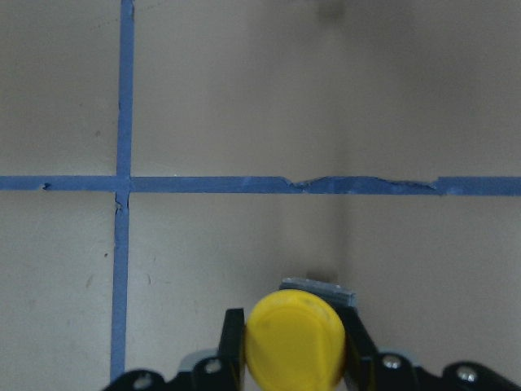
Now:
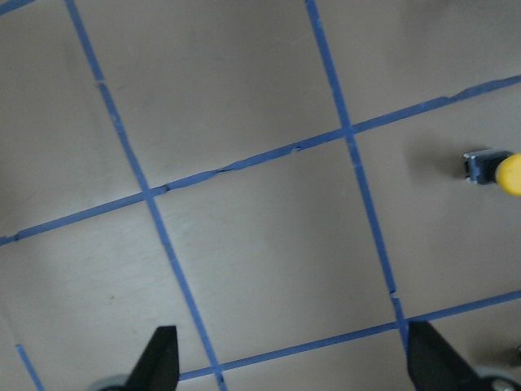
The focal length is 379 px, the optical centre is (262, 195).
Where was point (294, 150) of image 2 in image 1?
[41, 187]
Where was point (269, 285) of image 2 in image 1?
out of view
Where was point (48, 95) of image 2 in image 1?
out of view
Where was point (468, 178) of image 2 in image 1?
hidden
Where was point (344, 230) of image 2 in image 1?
[72, 348]
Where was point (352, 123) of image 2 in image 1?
[131, 173]
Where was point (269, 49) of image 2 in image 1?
[58, 28]
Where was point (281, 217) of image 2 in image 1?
out of view
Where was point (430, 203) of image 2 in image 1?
hidden
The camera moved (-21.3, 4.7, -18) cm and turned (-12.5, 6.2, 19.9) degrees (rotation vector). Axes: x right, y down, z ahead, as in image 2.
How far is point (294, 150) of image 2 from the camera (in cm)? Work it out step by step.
Match in image 1: (41, 187)
Lens distortion: small
With the camera's turn undone = (41, 187) rotated by (12.5, -6.2, -19.9) degrees = (-22, 191)
Shift in x = -22 - 294 = -316 px
Pixels from centre = -22 - 262 = -284 px
Depth = (focal length * move right - pixels from centre * move ahead) / shift = (379 * (-21.3) - (-284) * (-18)) / (-316) = (-8072.7 - 5112) / (-316) = -13184.7 / (-316) = 41.7 cm
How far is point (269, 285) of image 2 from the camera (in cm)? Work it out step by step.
Match in image 1: out of view, so can't triangulate
Depth by eye ≈ 45.5 cm
